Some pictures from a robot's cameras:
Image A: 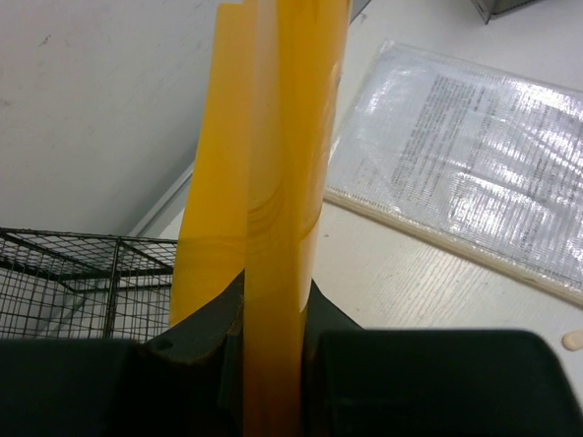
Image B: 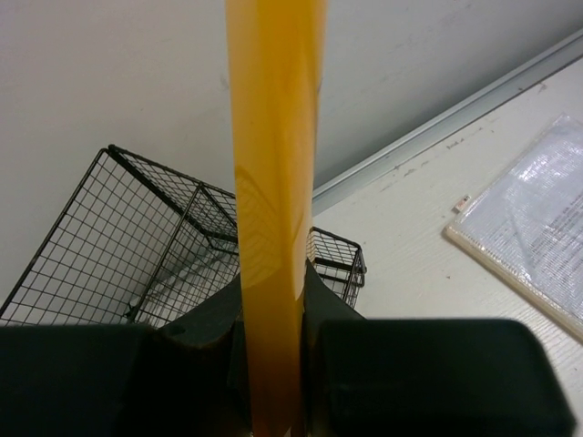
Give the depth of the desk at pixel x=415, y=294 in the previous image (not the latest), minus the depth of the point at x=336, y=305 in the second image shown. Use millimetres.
309 mm

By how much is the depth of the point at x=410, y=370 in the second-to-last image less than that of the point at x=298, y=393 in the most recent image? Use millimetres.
51 mm

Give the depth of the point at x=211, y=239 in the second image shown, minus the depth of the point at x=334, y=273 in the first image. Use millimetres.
81 mm

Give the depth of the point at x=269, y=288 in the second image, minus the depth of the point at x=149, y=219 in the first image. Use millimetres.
-430 mm

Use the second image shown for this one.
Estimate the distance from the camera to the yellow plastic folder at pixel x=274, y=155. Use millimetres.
69 mm

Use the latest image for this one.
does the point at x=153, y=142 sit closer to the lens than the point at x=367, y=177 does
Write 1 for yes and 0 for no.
1

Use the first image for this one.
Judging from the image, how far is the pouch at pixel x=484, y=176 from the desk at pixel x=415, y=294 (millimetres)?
155 mm

